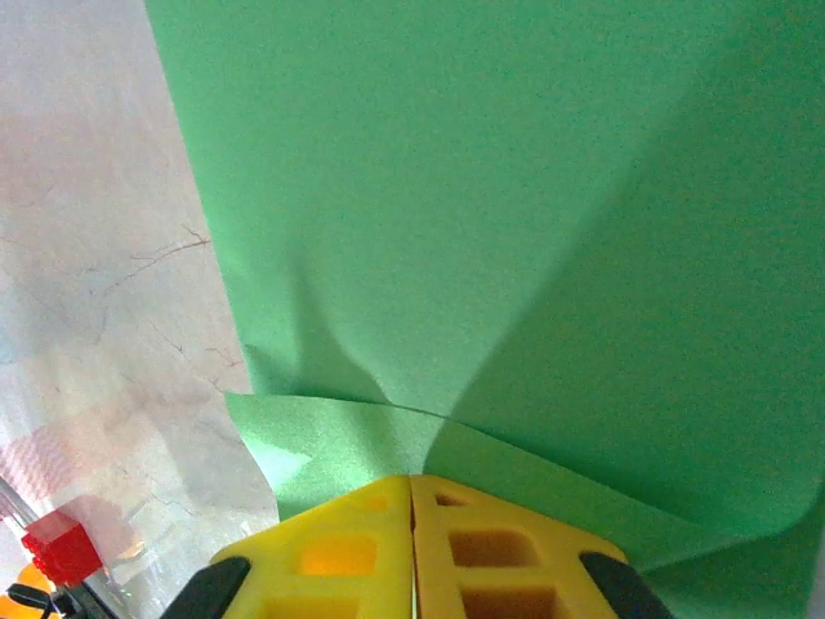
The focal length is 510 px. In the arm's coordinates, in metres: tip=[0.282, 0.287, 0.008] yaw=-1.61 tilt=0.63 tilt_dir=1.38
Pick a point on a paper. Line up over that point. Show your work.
Paper: pixel (516, 194)
Spot straight below the gripper: (419, 498)
Offset right in the image ~ 0.018 m
Offset up in the image ~ 0.057 m
Image right, in the arm's axes = (cos(yaw), sin(yaw)) = (cos(-1.61), sin(-1.61)) = (-0.039, -0.999)
Image up, in the arm's axes = (-sin(yaw), cos(yaw)) = (0.999, -0.039)
Move = offset right * image right + offset up * image up = 0.018 * (-0.039, -0.999) + 0.057 * (0.999, -0.039) = (0.056, -0.020) m
Target = tip + move = (0.282, 0.287) + (0.056, -0.020) = (0.338, 0.267) m
Distance to move = sqrt(0.056**2 + (-0.020)**2) = 0.059 m
Lined up before moving (within 0.02 m)? 0.059 >= 0.02, so no
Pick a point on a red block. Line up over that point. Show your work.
Red block: pixel (58, 548)
Spot straight below the gripper: (419, 498)
Offset right in the image ~ -0.261 m
Offset up in the image ~ -0.168 m
Image right, in the arm's axes = (cos(yaw), sin(yaw)) = (cos(-1.61), sin(-1.61)) = (-0.039, -0.999)
Image up, in the arm's axes = (-sin(yaw), cos(yaw)) = (0.999, -0.039)
Move = offset right * image right + offset up * image up = -0.261 * (-0.039, -0.999) + (-0.168) * (0.999, -0.039) = (-0.158, 0.267) m
Target = tip + move = (0.282, 0.287) + (-0.158, 0.267) = (0.124, 0.554) m
Distance to move = sqrt((-0.158)**2 + 0.267**2) = 0.310 m
Lined up before moving (within 0.02 m)? 0.310 >= 0.02, so no
